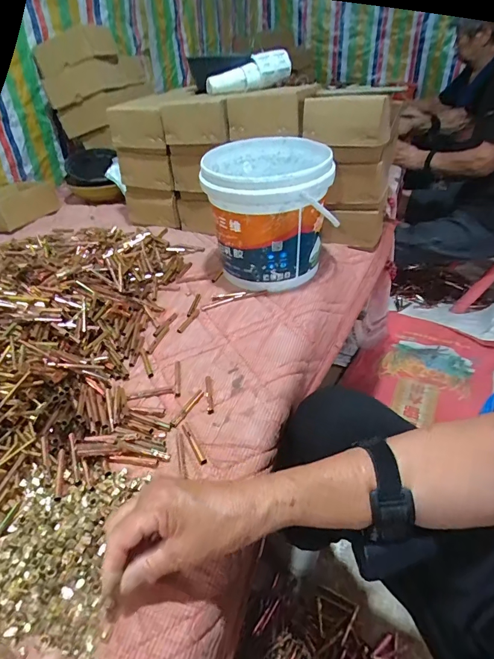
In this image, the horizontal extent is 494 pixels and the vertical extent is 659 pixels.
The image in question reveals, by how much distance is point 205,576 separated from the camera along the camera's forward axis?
1.081 feet

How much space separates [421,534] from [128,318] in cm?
47.3

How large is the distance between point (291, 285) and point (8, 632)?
0.54 meters

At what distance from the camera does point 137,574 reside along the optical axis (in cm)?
30.1

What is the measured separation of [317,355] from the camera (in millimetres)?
604

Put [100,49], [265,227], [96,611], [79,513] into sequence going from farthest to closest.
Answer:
1. [100,49]
2. [265,227]
3. [79,513]
4. [96,611]

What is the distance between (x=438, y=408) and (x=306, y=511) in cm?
87.2

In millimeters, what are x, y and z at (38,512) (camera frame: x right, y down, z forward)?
(-200, 175, 373)

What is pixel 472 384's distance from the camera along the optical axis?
111.8 cm

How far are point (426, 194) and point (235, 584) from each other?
4.892 feet

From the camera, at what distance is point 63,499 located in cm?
37.5

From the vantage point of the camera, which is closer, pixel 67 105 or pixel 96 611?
pixel 96 611

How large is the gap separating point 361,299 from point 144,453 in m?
0.51

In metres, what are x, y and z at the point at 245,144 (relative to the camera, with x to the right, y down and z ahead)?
(-0.003, -0.318, 0.672)

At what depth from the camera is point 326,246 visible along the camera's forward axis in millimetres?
764

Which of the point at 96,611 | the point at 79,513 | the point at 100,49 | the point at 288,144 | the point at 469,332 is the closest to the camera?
the point at 96,611

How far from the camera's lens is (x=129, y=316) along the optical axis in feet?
2.00

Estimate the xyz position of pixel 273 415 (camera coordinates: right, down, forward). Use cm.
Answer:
(3.1, 10.2, 46.1)

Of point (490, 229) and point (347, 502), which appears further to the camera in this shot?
point (490, 229)

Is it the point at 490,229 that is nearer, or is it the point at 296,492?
the point at 296,492

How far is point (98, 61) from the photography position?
37.46 inches

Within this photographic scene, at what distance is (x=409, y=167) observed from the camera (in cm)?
129.2

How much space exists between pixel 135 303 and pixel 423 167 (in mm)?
1116
